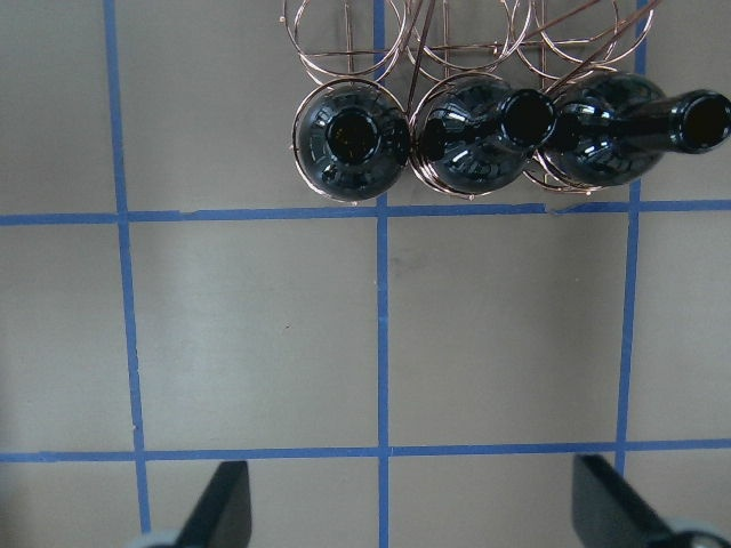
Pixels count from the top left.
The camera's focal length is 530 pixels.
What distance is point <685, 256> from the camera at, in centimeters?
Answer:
50.2 cm
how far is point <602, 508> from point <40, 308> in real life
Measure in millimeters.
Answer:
539 mm
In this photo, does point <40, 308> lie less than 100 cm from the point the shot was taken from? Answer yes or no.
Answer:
Yes
